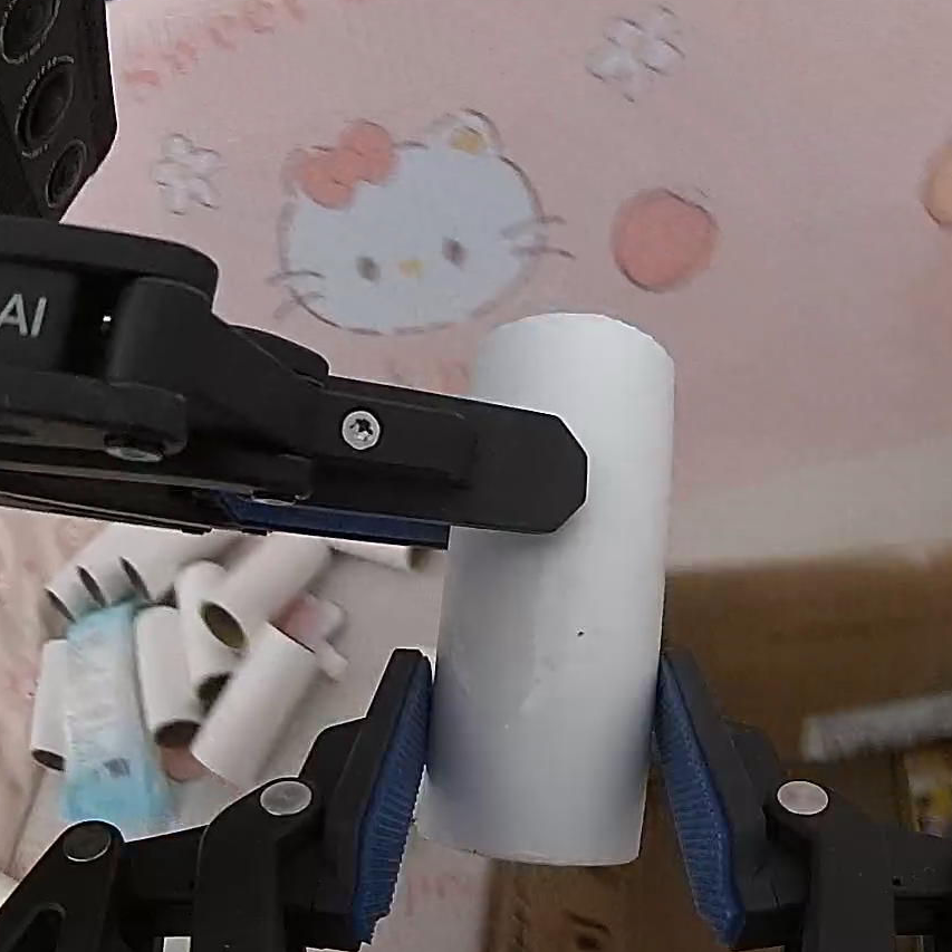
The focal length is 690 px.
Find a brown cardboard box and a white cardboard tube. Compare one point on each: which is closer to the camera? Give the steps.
Brown cardboard box: at (788, 642), depth ≈ 21.3 cm
White cardboard tube: at (553, 622), depth ≈ 10.7 cm
Comparison: 10.7 < 21.3
Closer to the camera: white cardboard tube
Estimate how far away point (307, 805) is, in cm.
7.6
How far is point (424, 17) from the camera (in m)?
0.348
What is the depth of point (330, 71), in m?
0.366
